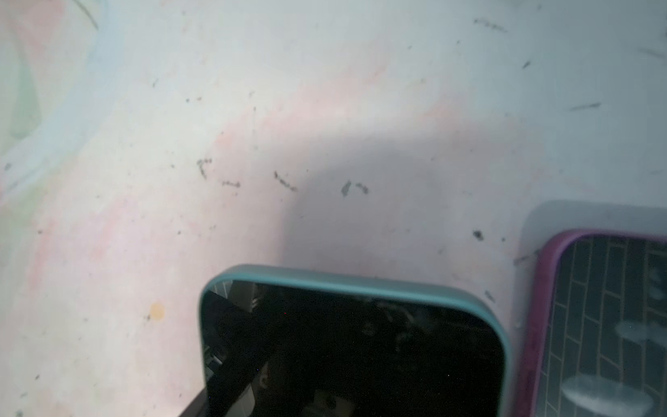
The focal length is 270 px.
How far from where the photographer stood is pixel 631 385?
0.081 metres

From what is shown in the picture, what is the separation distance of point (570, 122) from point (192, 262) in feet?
0.455

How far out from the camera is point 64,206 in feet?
0.343

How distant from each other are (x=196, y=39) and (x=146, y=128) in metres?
0.036

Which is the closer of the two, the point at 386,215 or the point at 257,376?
the point at 257,376

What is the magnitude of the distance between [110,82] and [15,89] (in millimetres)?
39

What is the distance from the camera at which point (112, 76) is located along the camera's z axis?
4.14 inches

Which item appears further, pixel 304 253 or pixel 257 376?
pixel 304 253

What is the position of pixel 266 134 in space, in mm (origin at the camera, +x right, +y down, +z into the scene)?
(-24, -24, 100)

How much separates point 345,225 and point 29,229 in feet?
0.409

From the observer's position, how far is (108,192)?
104mm

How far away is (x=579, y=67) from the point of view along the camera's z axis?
0.094m

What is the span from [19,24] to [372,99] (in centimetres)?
13.8

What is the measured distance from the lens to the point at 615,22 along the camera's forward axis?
0.309 ft

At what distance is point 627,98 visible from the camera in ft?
0.305

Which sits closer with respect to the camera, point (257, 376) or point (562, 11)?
point (257, 376)

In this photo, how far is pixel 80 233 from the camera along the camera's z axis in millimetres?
104

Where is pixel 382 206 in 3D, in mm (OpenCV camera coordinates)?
(17, 0, 96)

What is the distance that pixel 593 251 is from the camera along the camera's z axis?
82 millimetres

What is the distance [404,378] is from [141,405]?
0.338 feet

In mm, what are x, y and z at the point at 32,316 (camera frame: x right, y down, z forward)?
(-120, 40, 104)
